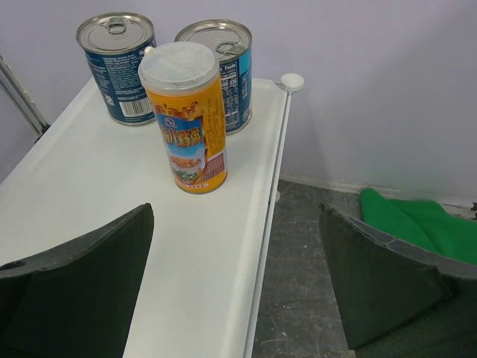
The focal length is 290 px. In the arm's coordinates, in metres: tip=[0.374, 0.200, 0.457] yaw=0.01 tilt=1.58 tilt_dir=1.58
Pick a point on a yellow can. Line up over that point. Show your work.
Yellow can: pixel (179, 76)
Going straight down, the gripper lands at: (236, 297)
Gap right in the picture ≈ -0.043 m
Gap up in the picture ≈ 0.121 m
Picture right, in the arm's axes = (cos(yaw), sin(yaw)) = (cos(0.01), sin(0.01)) = (1.000, 0.010)
Picture up, in the arm's axes = (-sin(yaw), cos(yaw)) = (-0.010, 1.000)
Move = gap right × picture right + gap up × picture up = -0.043 × (1.000, 0.010) + 0.121 × (-0.010, 1.000) = (-0.044, 0.121) m
Goal = tip + move = (0.374, 0.200) + (-0.044, 0.121) = (0.330, 0.321) m
Distance to move = √((-0.044)² + 0.121²) = 0.129 m
Already lined up (within 0.02 m)? 0.129 ≥ 0.02, so no
